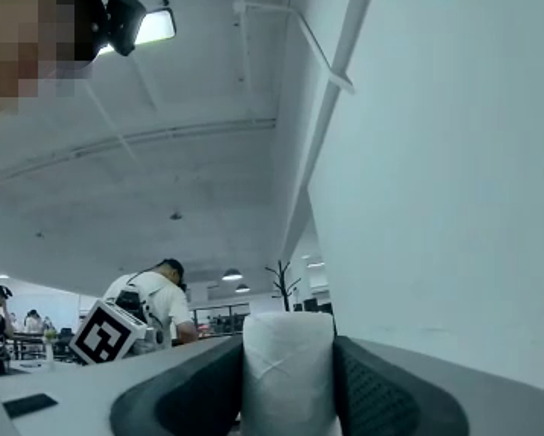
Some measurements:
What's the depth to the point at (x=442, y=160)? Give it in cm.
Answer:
47.4
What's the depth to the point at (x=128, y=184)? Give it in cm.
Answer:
367.1
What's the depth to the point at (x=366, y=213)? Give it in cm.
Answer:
92.4
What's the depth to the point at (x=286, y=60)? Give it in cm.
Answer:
180.6
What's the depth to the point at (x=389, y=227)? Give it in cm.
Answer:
75.0
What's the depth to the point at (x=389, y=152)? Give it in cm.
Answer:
70.4
